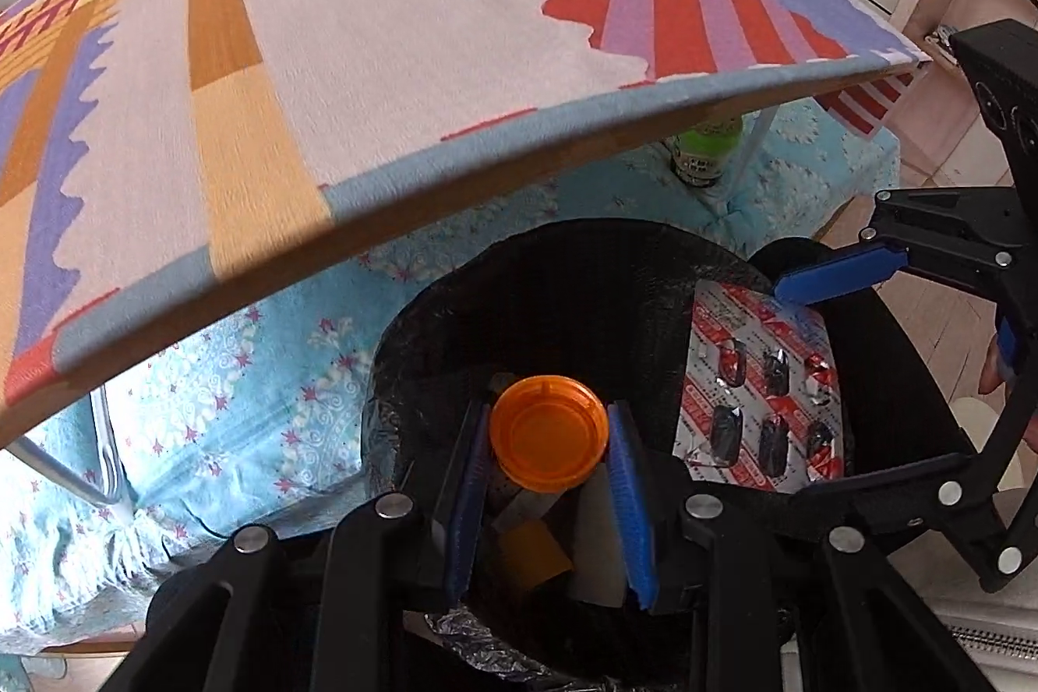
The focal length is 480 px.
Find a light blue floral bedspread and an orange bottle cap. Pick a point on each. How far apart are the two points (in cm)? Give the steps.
Light blue floral bedspread: at (238, 427), depth ≈ 29.7 cm
Orange bottle cap: at (549, 424), depth ≈ 11.8 cm
Difference across the image ≈ 24.4 cm
Depth difference = 29.7 - 11.8 = 17.9 cm
Distance = √(difference across the image² + depth difference²) = √(24.4² + 17.9²) = 30.3 cm
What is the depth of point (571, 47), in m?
0.14
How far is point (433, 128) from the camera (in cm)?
10.6
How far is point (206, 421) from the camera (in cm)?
29.3
